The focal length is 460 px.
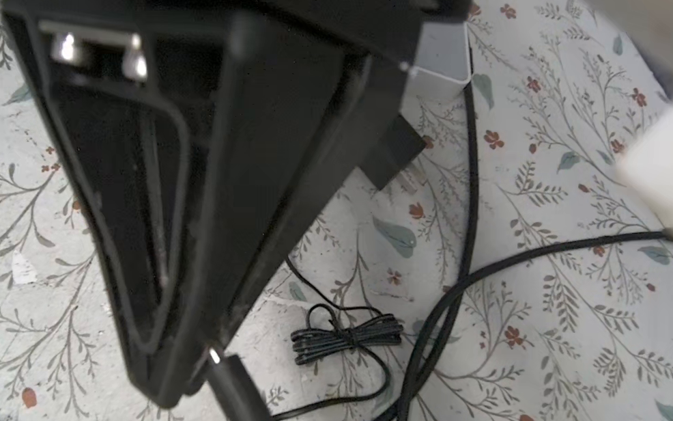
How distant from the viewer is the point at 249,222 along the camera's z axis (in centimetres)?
7.6

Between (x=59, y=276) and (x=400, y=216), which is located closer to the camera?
(x=59, y=276)

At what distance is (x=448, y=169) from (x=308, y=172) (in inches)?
10.57

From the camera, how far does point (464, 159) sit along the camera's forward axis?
1.145 feet

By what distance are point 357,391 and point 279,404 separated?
45mm

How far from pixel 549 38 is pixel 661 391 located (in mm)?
292

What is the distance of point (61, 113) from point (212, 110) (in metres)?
0.04

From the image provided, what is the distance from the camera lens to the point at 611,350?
32.6cm

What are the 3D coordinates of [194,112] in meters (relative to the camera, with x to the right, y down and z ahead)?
(-0.020, -0.013, 0.065)

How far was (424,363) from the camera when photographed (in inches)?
10.44

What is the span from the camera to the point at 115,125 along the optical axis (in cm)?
9.3

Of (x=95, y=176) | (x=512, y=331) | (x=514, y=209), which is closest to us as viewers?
(x=95, y=176)

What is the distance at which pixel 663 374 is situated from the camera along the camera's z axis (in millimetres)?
334

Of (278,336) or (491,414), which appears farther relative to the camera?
(491,414)

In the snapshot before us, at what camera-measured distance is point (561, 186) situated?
376mm

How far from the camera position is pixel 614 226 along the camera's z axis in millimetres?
380

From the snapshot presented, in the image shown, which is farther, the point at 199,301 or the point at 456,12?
the point at 456,12

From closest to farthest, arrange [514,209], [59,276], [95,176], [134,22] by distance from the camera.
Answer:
[134,22] → [95,176] → [59,276] → [514,209]

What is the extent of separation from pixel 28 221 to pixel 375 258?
0.19 meters

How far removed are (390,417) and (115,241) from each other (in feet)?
0.63

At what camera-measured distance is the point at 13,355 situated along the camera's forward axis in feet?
0.62

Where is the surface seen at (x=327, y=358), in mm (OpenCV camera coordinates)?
(-6, 77, 247)

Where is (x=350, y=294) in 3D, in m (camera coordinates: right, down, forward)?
(0.007, 0.047, 0.268)
